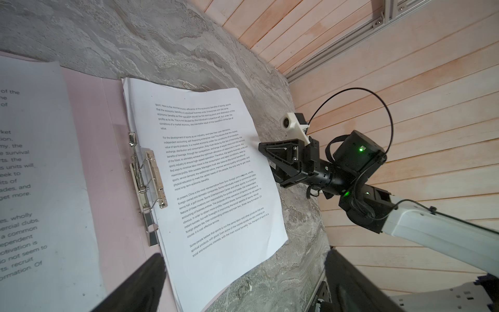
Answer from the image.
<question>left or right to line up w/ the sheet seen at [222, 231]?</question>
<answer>Left.</answer>
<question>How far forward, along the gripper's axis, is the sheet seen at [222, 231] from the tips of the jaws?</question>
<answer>~153 millimeters.</answer>
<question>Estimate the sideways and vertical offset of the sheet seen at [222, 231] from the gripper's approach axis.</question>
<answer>34 millimeters to the left and 144 millimeters down.</answer>
